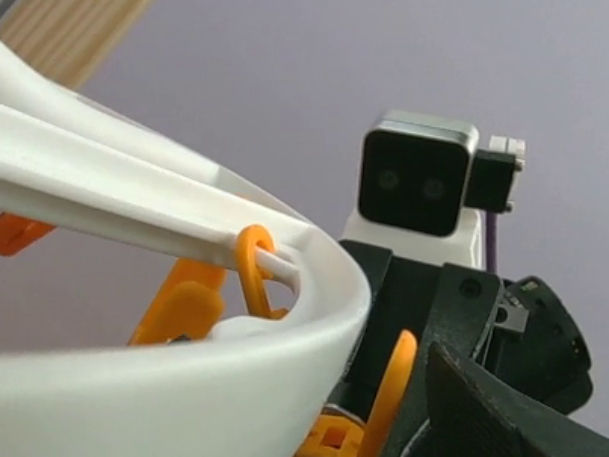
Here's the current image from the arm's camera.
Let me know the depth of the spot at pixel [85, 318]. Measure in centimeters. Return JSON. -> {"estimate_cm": 68.5}
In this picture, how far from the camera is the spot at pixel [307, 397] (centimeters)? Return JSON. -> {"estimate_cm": 9.2}
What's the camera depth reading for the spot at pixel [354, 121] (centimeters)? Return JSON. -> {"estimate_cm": 65.1}
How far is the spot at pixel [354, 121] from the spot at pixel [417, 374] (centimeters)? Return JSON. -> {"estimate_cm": 49.9}
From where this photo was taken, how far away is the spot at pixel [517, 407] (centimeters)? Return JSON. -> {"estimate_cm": 9.7}
